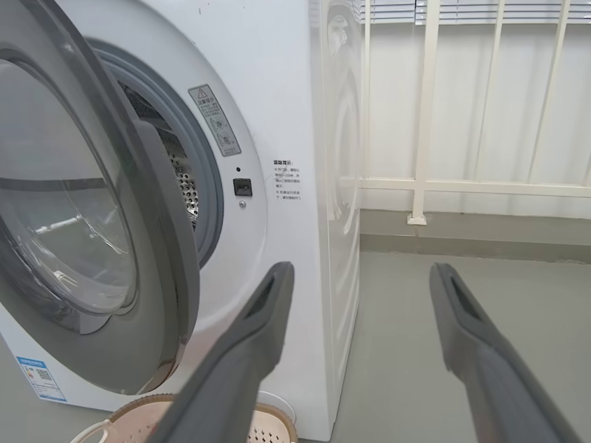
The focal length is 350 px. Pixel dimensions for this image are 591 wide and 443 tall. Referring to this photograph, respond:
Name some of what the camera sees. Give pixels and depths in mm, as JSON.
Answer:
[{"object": "white railing", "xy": [533, 192], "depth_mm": 1170}]

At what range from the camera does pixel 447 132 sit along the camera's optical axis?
51.06 inches

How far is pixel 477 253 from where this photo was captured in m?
1.174

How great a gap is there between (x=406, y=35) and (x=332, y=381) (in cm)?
121.0

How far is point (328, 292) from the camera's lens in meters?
0.479

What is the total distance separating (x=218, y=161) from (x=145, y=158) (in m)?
0.170

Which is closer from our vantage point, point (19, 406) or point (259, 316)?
point (259, 316)

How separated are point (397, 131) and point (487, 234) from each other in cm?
53.1

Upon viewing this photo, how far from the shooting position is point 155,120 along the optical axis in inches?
17.71

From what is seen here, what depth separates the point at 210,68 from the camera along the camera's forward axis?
0.398 m

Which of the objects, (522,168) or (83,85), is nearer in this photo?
(83,85)

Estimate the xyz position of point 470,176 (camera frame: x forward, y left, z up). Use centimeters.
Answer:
(131.5, -70.6, 18.5)

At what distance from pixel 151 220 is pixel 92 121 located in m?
0.081

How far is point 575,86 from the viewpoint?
1082 millimetres

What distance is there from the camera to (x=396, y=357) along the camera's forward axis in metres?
0.768

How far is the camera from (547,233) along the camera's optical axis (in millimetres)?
1154

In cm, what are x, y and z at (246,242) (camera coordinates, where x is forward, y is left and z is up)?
(47.7, 6.6, -3.0)

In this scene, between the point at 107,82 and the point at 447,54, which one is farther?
the point at 447,54
